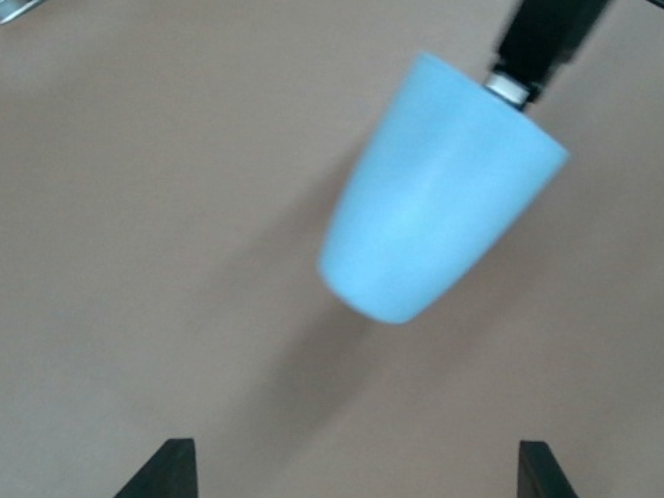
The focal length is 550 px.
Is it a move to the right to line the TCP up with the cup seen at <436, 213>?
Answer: yes
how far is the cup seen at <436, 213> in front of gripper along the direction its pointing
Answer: about 16.5 centimeters
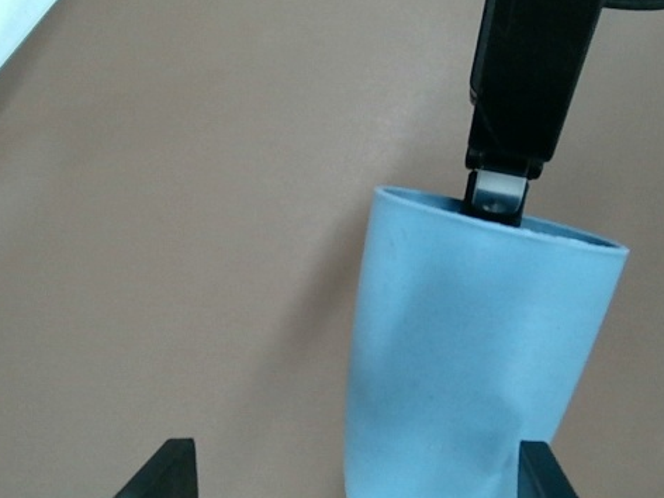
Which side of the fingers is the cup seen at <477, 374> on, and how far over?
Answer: 3.4 centimeters right
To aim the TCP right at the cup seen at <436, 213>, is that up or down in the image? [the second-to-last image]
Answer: up
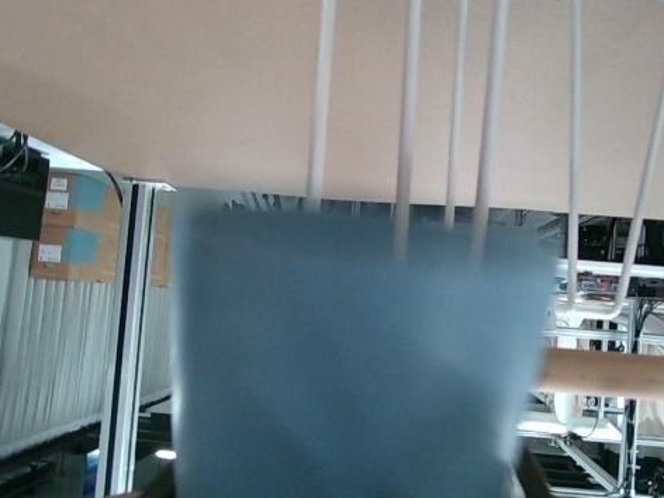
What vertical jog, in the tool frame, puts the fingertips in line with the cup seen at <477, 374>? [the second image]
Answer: 3.3 centimeters up
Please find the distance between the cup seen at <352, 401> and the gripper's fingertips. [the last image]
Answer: about 8.5 centimeters
